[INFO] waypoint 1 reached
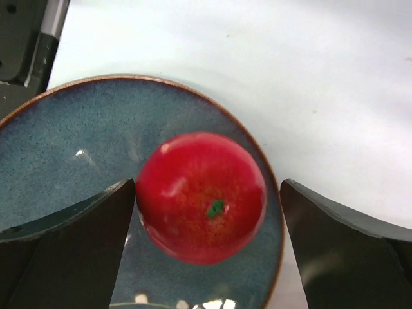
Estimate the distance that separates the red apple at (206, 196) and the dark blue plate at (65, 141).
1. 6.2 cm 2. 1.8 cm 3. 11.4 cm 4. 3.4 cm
3
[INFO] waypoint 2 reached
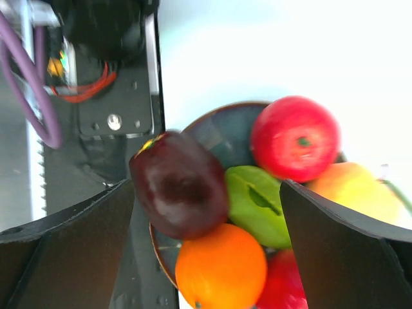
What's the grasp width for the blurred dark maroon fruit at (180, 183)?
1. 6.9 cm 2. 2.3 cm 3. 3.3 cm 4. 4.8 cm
1
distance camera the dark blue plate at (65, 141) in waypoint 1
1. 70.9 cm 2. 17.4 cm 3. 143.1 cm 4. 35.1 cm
2
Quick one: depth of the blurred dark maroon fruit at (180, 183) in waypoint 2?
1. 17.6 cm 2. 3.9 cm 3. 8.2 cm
1
